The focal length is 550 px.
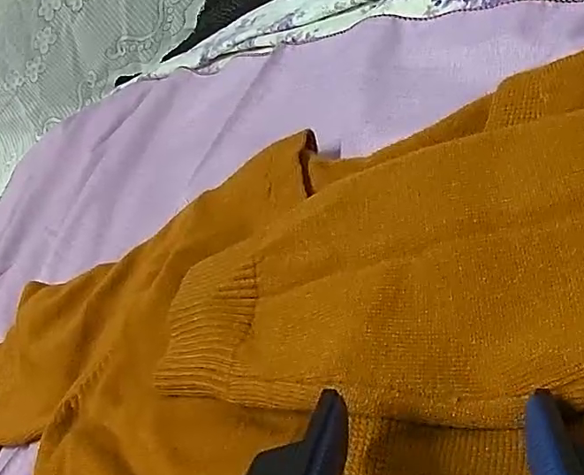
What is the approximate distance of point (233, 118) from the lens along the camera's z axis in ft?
1.165

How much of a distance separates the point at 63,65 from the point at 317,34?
57.1cm

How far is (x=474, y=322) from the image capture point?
0.428 ft

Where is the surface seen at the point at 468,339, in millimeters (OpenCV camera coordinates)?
(43, 25, 128)

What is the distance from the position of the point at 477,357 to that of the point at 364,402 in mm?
32

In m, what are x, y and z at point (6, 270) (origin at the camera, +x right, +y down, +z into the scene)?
(-0.271, 0.025, 0.458)

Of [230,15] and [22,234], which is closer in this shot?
[22,234]

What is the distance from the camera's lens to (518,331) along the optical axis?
12.1cm

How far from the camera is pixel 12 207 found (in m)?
0.614

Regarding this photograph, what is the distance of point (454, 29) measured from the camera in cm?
26.1

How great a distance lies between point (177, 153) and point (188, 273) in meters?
0.182

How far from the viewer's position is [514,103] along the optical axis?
0.585 feet

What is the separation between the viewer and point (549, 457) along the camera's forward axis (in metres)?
0.082

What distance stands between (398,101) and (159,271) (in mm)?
141

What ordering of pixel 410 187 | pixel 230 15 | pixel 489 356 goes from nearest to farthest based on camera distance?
1. pixel 489 356
2. pixel 410 187
3. pixel 230 15

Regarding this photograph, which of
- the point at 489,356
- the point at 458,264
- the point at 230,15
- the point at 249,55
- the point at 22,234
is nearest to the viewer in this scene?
the point at 489,356

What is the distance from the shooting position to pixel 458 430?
0.119 m

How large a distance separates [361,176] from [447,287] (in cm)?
6.6

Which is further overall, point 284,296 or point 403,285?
point 284,296

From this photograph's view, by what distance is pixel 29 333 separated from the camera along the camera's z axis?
0.298m

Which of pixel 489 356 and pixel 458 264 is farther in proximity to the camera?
pixel 458 264

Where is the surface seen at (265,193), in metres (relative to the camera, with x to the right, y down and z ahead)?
(-0.012, -0.019, 0.242)

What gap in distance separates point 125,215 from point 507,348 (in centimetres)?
31.3
